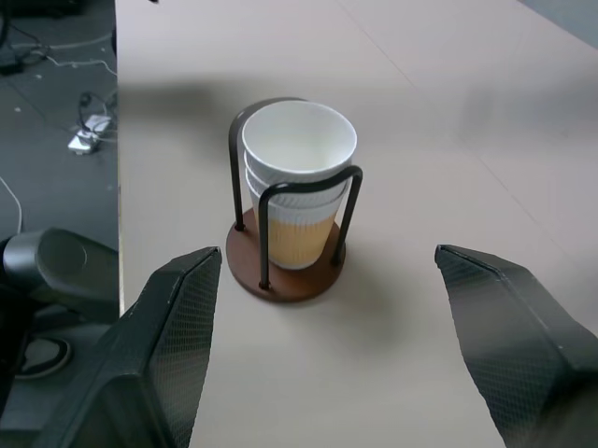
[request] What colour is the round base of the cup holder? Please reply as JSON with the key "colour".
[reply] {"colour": "brown"}
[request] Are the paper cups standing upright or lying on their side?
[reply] Standing upright
[request] What distance is the spot at column 130, row 279 from the camera at?
[reply] 29.7 centimeters.
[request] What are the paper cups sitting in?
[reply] The paper cups are sitting in a holder with a round brown base and dark wire loops.
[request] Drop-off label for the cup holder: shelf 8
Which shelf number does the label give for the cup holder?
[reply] The label says the cup holder should go on shelf 8.
